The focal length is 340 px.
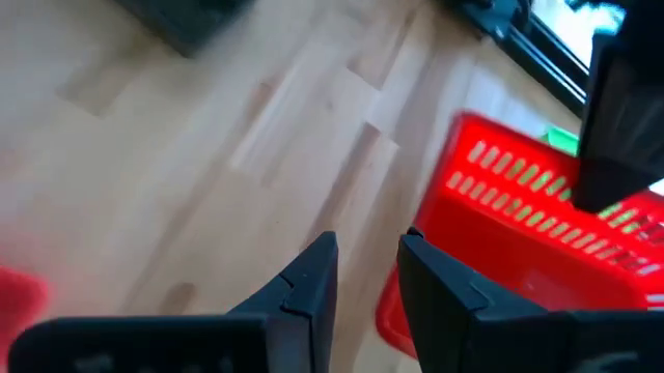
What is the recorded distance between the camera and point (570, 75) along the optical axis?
0.48 m

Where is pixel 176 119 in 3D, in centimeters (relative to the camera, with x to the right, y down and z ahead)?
(-12.9, -5.4, 26.8)

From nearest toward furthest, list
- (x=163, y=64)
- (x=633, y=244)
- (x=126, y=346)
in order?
(x=126, y=346), (x=633, y=244), (x=163, y=64)

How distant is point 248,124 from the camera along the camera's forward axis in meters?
0.29

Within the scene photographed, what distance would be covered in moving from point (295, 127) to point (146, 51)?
0.13 meters

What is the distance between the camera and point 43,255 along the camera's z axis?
0.22m

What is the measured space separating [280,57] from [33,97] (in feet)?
0.62

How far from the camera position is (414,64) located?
1.270 ft

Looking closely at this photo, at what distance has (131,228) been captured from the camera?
0.789 feet

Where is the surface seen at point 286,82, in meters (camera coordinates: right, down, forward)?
(-0.048, -0.099, 0.315)

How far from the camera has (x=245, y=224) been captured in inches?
10.82

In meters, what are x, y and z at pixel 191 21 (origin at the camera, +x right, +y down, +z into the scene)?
(-0.122, -0.139, 0.278)

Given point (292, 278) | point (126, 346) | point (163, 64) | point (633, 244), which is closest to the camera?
point (126, 346)

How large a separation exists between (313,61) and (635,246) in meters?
0.29

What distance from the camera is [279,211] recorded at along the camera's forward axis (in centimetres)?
28.9

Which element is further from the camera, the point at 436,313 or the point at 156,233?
the point at 156,233

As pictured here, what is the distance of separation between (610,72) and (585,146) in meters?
0.04

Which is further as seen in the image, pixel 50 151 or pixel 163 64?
pixel 163 64

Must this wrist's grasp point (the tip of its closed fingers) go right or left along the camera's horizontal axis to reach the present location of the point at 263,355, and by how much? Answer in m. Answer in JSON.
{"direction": "left", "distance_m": 0.019}

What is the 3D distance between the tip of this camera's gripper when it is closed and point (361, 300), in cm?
21.5

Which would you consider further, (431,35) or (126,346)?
(431,35)

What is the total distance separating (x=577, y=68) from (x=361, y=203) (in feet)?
1.37

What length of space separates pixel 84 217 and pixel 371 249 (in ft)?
0.75

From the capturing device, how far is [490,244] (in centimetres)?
21.7

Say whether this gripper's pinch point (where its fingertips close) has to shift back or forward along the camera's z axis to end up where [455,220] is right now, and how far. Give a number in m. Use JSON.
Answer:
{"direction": "forward", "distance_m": 0.110}

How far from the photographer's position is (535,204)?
0.656 ft

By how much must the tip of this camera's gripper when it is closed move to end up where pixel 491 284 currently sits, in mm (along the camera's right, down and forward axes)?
(21, 2, -39)
